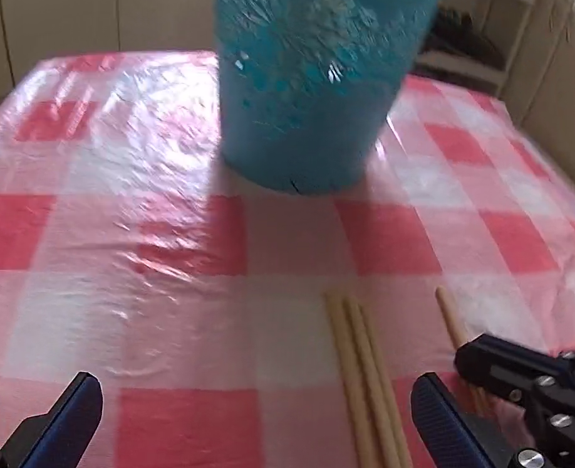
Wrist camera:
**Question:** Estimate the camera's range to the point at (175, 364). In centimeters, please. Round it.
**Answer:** approximately 14 cm

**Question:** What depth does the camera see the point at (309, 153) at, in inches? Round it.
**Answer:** approximately 8 in

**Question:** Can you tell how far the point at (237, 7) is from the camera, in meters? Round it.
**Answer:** approximately 0.16 m

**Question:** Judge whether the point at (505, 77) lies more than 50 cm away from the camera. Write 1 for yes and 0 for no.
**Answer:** 1

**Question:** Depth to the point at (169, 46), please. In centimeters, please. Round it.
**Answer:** approximately 99 cm

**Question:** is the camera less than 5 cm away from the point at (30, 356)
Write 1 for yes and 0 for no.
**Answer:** 0

